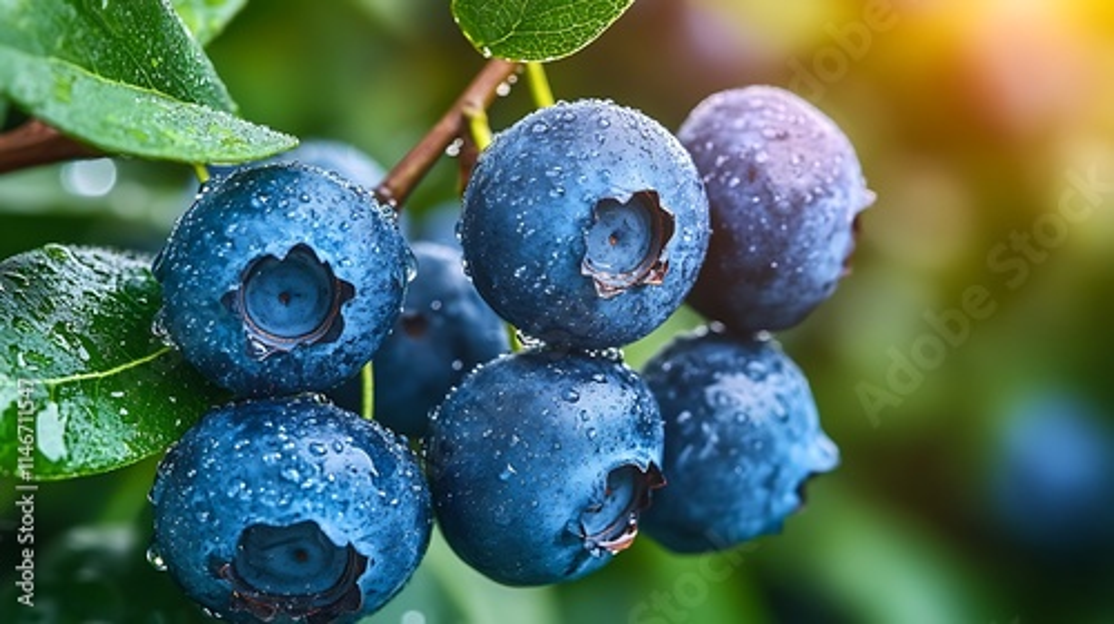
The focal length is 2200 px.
Ignore everything else; how wide is the blueberry near <281, 279>? Answer: 15 mm.
